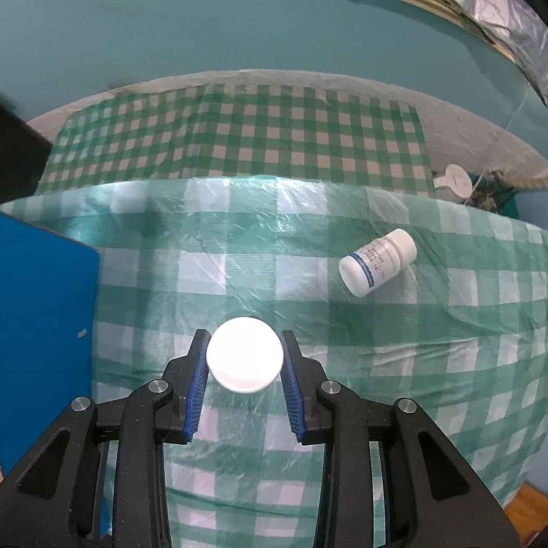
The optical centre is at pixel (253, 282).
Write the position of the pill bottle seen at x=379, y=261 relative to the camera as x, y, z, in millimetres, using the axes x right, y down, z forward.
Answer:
[81, -7, 140]
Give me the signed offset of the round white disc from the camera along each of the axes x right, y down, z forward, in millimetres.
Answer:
[1, 31, 95]
